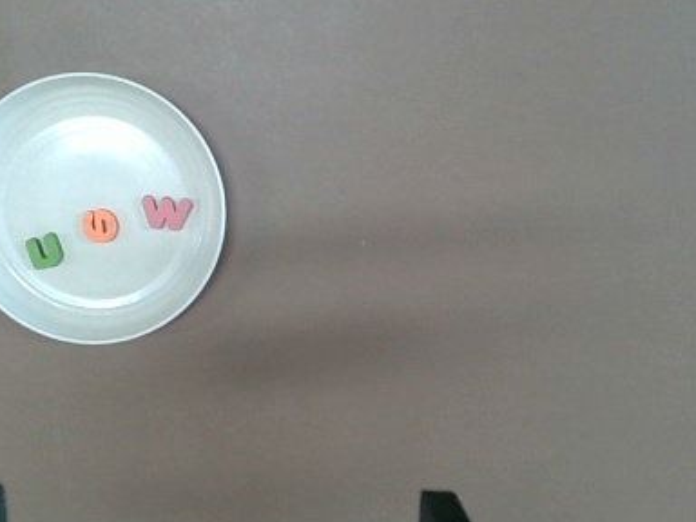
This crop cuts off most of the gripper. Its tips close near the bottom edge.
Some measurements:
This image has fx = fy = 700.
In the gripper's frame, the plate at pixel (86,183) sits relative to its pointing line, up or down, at 6.6 cm up.
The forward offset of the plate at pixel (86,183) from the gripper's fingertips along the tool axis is 37.2 cm.
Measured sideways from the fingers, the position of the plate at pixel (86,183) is 12.0 cm left.
